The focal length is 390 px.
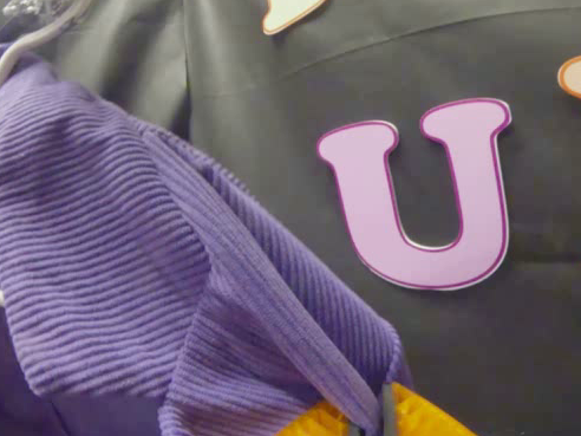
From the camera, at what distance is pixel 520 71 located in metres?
0.366

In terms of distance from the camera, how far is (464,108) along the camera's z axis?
0.419 metres

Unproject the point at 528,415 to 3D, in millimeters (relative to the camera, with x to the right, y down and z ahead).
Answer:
(331, 330, 397)

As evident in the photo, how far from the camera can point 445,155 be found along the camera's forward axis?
45.4 centimetres

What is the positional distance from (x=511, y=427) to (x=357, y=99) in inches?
24.37

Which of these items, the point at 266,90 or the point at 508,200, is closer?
the point at 508,200

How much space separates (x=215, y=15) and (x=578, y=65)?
769 mm

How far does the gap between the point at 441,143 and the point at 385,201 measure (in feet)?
0.414

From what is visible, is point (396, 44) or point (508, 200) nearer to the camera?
point (508, 200)

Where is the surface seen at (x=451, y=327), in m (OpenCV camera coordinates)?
(0.221, 0.176, 0.472)

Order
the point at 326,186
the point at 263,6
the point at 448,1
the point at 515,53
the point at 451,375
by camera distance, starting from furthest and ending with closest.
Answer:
the point at 263,6 → the point at 326,186 → the point at 451,375 → the point at 448,1 → the point at 515,53

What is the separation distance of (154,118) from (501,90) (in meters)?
0.647

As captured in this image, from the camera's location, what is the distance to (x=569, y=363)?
1.180 feet

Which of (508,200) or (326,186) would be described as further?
(326,186)

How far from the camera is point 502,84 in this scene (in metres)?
0.384

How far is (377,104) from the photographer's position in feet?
1.693

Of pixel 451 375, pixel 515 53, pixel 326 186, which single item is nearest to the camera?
pixel 515 53

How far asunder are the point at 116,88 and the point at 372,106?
541 mm

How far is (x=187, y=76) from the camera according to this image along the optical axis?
2.601 feet

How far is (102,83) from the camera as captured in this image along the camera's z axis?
0.681 metres

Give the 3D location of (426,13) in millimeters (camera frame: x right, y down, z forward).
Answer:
(177, -339, 444)

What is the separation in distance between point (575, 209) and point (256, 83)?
1.941 feet

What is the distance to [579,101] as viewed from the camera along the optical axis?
12.56 inches
